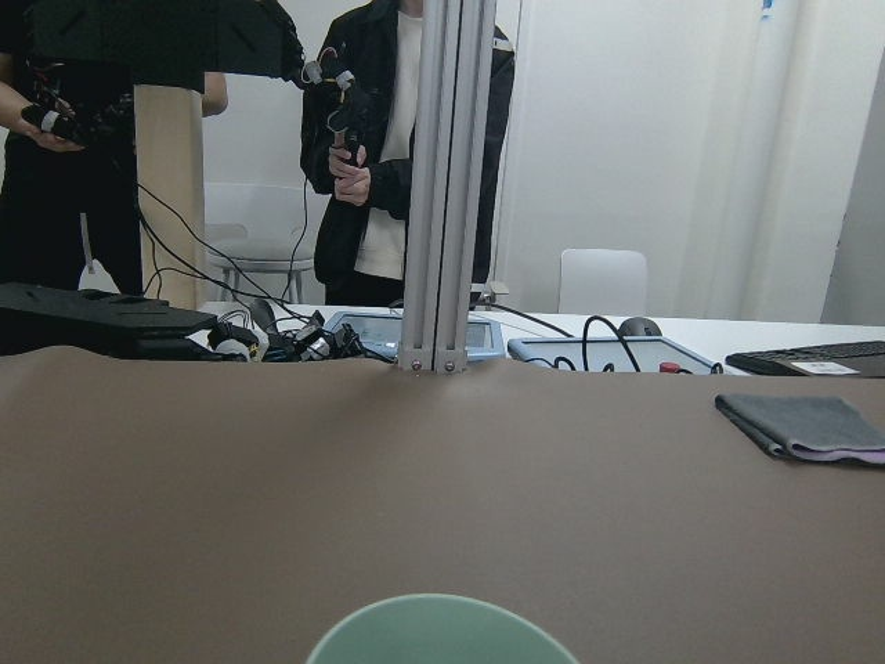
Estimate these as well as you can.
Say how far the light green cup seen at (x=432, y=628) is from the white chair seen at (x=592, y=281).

roughly 208.4 cm

